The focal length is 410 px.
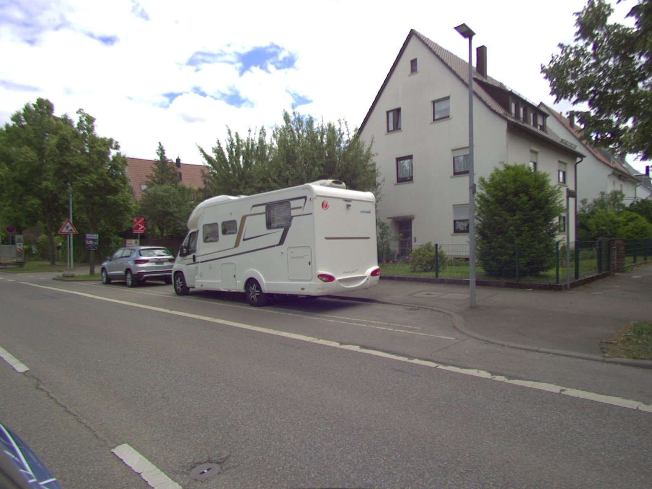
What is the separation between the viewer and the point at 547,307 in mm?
8281

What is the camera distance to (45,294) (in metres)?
14.7

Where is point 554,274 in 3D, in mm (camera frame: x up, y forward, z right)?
(-901, 12315, 7035)

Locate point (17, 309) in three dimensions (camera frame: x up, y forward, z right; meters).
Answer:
(-1.66, 10.85, -8.06)

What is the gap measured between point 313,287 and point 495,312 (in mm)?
3816

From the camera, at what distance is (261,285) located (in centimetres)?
1000

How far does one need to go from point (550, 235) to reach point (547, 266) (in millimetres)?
1168

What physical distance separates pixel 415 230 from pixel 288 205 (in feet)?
43.6

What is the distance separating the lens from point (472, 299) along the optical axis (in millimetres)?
9750

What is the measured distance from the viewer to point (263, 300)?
10113 millimetres

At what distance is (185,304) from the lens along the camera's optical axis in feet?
36.7

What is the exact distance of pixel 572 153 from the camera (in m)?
23.7

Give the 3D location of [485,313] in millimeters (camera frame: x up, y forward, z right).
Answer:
(-1361, 8122, 3224)

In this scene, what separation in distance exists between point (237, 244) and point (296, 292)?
2.52 meters

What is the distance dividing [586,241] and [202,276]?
11.3 metres

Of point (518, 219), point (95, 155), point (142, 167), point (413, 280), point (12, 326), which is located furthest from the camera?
point (142, 167)

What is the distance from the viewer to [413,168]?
2149cm

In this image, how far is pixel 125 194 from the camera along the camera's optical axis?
2225 centimetres

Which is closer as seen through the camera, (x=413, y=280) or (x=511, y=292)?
(x=511, y=292)

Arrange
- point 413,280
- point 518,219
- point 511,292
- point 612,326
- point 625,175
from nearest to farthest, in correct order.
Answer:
point 612,326 → point 511,292 → point 518,219 → point 413,280 → point 625,175

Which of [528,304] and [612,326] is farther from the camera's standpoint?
[528,304]

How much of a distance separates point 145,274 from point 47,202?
884 inches

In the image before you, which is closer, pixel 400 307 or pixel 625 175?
pixel 400 307
